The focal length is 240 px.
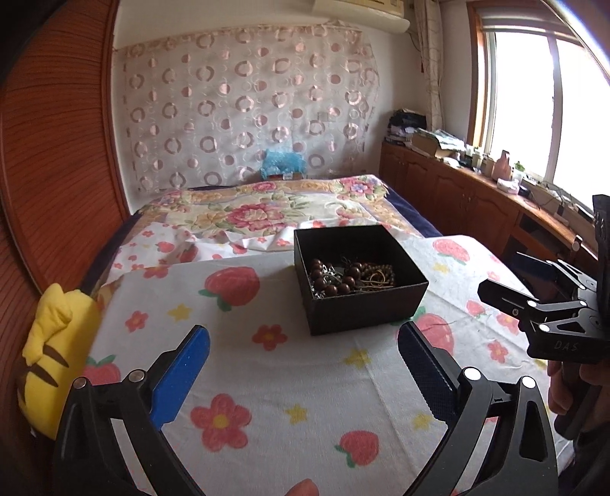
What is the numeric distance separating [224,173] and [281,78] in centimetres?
97.8

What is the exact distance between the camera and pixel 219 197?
4.069 feet

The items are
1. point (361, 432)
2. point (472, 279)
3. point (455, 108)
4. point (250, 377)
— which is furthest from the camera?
point (455, 108)

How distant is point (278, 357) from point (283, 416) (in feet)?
0.202

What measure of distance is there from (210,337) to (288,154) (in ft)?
6.463

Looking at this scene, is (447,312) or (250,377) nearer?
(250,377)

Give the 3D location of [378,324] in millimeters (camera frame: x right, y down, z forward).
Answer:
(83, 74, 249)

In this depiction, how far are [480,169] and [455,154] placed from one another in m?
0.238

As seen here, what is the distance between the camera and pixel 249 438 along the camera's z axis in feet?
0.485

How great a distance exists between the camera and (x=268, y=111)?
65.99 inches

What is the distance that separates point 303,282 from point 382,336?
0.352 ft

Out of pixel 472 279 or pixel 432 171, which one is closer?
pixel 472 279

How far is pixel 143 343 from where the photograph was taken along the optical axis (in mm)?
211

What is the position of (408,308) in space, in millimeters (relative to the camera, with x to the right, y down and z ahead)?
(116, 55, 241)

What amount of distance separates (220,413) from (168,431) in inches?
2.18

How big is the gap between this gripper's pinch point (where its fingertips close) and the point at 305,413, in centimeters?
10.5

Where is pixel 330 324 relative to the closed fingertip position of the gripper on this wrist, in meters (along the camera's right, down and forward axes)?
(0.026, 0.030, 0.098)

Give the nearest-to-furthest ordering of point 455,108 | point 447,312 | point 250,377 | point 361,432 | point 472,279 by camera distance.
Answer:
point 361,432 → point 250,377 → point 447,312 → point 472,279 → point 455,108

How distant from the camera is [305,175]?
2.047m

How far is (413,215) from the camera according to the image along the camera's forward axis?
44.08 inches

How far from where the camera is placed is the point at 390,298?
8.72 inches

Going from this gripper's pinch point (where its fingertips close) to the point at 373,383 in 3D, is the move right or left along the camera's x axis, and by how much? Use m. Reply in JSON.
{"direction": "right", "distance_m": 0.065}

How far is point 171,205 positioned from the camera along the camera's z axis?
1099mm

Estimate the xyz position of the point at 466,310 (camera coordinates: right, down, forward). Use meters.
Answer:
(0.221, 0.070, 0.259)

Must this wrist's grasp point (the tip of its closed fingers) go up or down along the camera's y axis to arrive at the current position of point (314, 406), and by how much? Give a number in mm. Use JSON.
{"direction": "down", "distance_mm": 93}

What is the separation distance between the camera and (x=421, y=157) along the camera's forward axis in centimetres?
156.8
